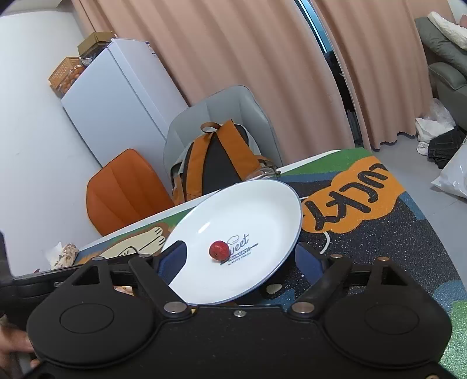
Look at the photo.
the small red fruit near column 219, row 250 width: 2.8 cm
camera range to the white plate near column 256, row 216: 30.9 cm
